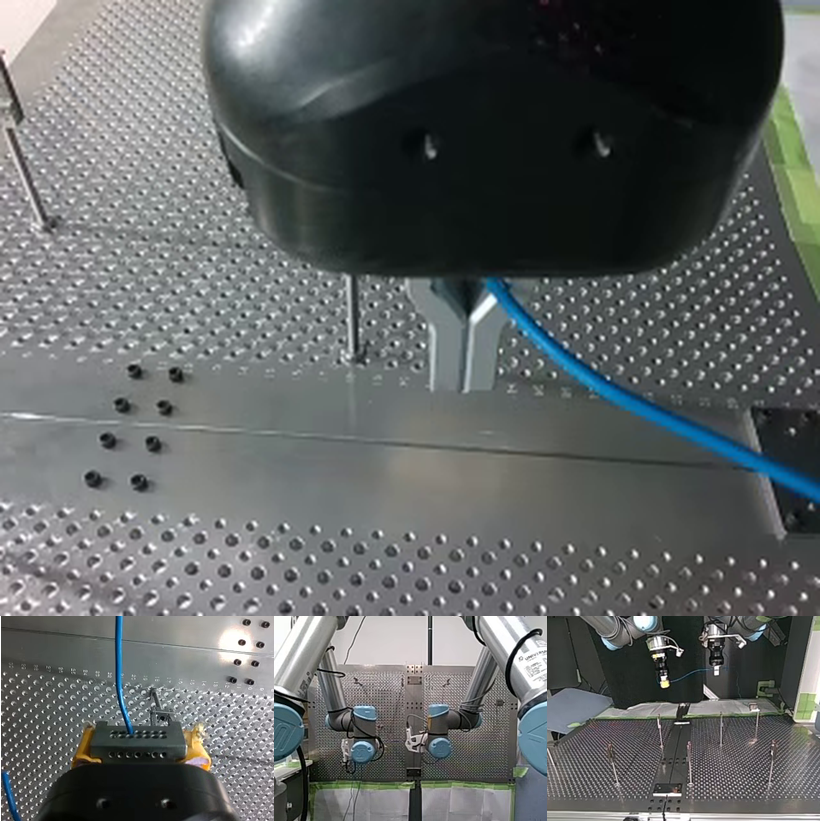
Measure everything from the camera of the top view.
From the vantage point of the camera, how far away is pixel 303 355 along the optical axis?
589 millimetres

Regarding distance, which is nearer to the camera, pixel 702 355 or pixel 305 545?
pixel 305 545

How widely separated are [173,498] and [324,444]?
0.104 m

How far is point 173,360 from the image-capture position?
581 mm

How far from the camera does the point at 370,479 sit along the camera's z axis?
517mm

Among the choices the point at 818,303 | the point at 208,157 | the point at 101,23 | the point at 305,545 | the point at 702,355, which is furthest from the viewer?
the point at 101,23

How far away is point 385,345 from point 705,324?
0.842 ft

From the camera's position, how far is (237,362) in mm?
581

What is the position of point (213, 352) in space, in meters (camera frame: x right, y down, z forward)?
(-0.148, 0.034, 0.587)

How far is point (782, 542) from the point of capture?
0.497 meters

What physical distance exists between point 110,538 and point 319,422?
15.1cm

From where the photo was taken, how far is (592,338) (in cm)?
61.2

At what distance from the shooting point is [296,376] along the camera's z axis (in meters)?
0.575

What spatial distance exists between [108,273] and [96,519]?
0.227 metres

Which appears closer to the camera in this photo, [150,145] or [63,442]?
[63,442]

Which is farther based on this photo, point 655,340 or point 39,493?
point 655,340

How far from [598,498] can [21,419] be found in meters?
0.398

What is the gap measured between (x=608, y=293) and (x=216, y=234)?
1.110 feet

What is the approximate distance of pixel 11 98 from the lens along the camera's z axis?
582mm

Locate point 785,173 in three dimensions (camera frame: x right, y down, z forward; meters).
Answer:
(0.365, -0.131, 0.769)

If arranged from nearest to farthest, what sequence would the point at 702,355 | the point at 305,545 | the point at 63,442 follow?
the point at 305,545 < the point at 63,442 < the point at 702,355

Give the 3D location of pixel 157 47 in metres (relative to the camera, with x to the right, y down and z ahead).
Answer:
(-0.286, -0.294, 0.890)

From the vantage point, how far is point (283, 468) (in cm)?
52.0
